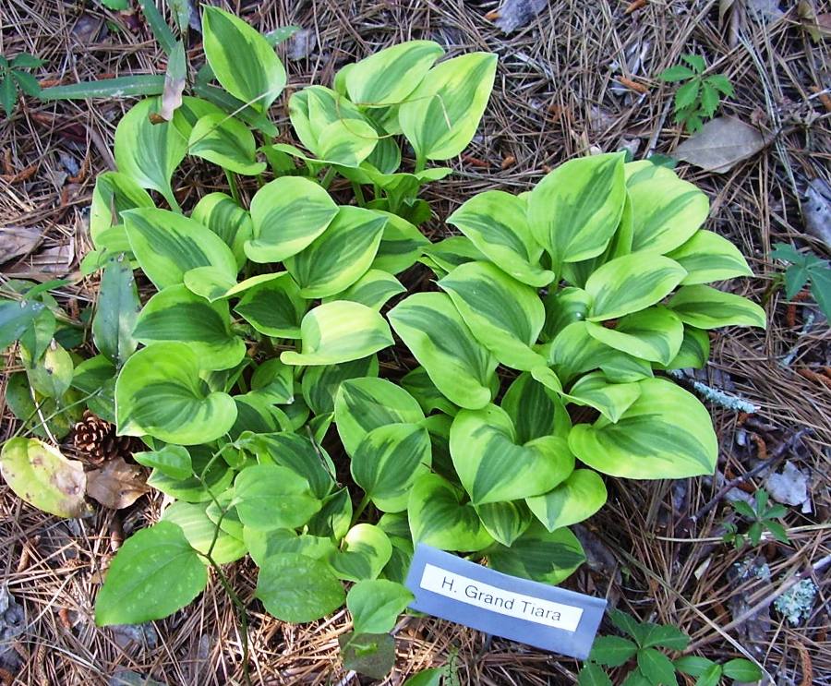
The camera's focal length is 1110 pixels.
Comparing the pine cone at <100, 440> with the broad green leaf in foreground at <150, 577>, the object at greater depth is the pine cone.
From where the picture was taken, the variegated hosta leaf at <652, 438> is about 53.8 centimetres away.
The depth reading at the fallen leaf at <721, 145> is 68.5 centimetres.
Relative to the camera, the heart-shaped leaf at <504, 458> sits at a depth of 53.4 centimetres.
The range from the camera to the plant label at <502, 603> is 53.3 centimetres.
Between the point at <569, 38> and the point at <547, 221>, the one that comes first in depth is the point at <547, 221>.
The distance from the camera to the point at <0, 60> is 65.0 centimetres.
